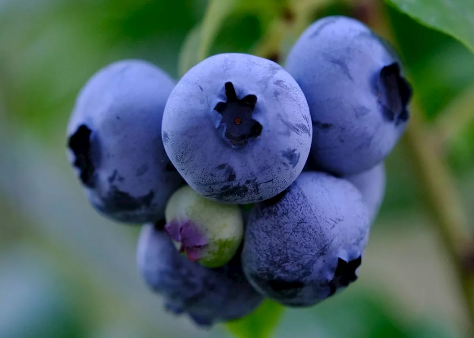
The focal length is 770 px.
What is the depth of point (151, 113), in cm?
8.3
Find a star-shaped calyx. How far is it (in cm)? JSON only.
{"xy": [238, 117], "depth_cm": 7.1}
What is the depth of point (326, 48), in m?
0.08
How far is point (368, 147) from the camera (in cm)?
8.1
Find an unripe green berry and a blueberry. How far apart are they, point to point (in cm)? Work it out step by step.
Unripe green berry: pixel (203, 227), depth ≈ 8.0 cm
Blueberry: pixel (123, 142), depth ≈ 8.2 cm
Difference across the image ≈ 1.2 cm
Depth difference = 8.2 - 8.0 = 0.2 cm
Total distance = sqrt(difference across the image^2 + depth difference^2) = sqrt(1.2^2 + 0.2^2) = 1.2 cm
